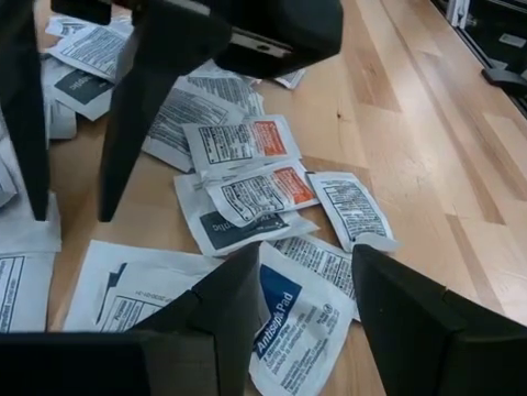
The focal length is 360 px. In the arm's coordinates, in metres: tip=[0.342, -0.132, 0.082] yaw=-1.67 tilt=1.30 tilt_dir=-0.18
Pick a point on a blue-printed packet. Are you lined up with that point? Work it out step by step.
Blue-printed packet: pixel (290, 319)
Going straight down, the gripper lands at: (278, 321)
Offset right in the picture: about 0.005 m
Offset up in the picture: about 0.002 m
Picture right, in the arm's axes = (cos(yaw), sin(yaw)) = (cos(-1.67), sin(-1.67)) = (-0.099, -0.995)
Picture up, in the arm's axes = (-sin(yaw), cos(yaw)) = (0.995, -0.099)
Move = offset right * picture right + offset up * picture up = 0.005 * (-0.099, -0.995) + 0.002 * (0.995, -0.099) = (0.001, -0.005) m
Goal = tip + move = (0.342, -0.132) + (0.001, -0.005) = (0.343, -0.137) m
Length of the move = sqrt(0.001^2 + (-0.005)^2) = 0.005 m
Lined up (within 0.02 m)? 0.005 < 0.02, so yes
